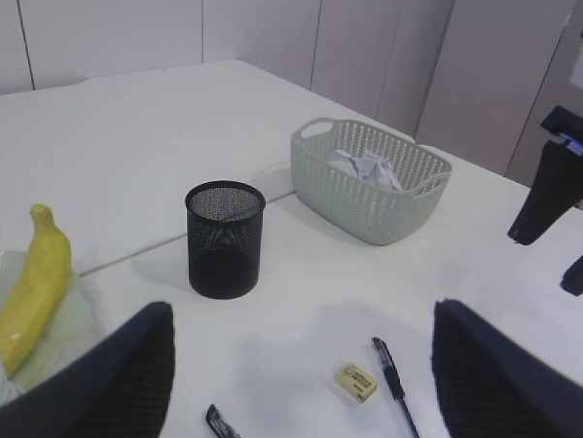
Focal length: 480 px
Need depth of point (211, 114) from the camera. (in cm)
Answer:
about 94.9 cm
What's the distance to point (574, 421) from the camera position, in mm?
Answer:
about 69 mm
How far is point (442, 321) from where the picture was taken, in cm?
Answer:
about 11.2 cm
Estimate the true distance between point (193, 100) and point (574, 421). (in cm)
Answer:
about 100.4 cm
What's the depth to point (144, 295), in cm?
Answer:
about 51.9 cm
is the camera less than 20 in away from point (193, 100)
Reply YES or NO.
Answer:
NO
